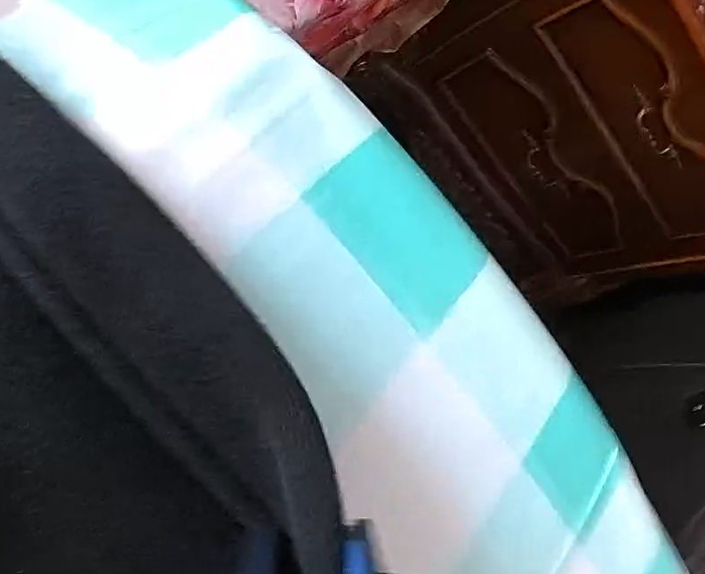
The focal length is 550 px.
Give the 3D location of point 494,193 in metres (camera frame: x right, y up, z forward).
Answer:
(0.217, 0.149, 0.821)

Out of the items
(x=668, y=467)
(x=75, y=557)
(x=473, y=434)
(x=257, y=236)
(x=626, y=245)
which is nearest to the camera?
(x=75, y=557)

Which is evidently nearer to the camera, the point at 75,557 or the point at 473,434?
the point at 75,557

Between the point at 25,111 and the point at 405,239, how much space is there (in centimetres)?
10.5

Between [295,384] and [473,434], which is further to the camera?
[473,434]

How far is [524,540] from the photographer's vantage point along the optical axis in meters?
0.16

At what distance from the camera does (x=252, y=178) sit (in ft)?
0.43

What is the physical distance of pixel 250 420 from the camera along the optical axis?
0.384 ft

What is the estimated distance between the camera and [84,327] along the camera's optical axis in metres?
0.11

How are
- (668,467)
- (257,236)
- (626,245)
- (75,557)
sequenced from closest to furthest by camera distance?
(75,557), (257,236), (668,467), (626,245)

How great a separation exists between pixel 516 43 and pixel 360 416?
64.1 cm

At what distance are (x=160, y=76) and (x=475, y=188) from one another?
0.75 metres

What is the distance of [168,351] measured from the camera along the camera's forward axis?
115mm

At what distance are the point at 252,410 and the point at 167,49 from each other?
10.0cm

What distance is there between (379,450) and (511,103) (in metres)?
0.67

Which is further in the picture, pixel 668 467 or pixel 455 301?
pixel 668 467

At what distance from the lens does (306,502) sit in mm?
111

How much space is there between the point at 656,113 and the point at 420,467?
629 mm

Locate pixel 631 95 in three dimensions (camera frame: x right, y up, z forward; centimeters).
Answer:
(33.9, 25.1, 58.7)

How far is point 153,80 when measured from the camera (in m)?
0.13

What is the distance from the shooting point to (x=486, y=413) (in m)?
0.16

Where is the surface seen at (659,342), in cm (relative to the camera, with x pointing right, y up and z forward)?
(47.1, -6.2, 74.8)

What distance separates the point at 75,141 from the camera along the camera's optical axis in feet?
0.38
